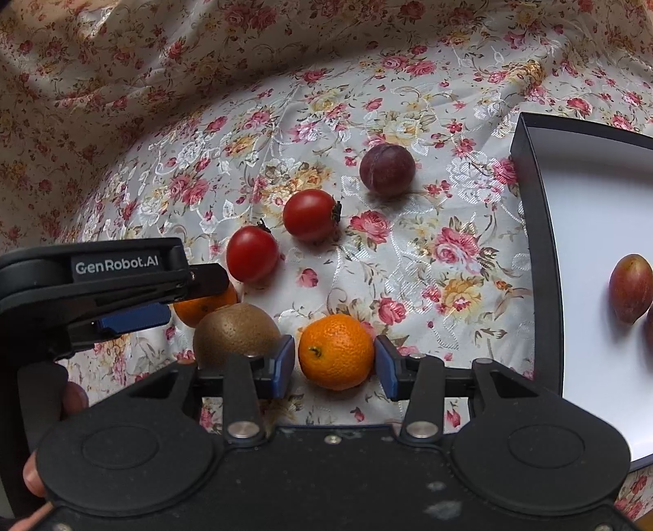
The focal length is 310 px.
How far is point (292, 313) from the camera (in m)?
0.19
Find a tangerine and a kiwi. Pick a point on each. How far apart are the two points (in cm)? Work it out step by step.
Tangerine: pixel (336, 349), depth ~ 12.6 cm
Kiwi: pixel (236, 329), depth ~ 14.4 cm
Offset in the image plane ~ 5.0 cm
Depth offset = 14.4 - 12.6 = 1.8 cm
Straight-line distance = sqrt(offset in the image plane**2 + depth offset**2) = sqrt(5.0**2 + 1.8**2) = 5.3 cm
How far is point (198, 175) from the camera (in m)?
0.26
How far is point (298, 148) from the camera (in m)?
0.23
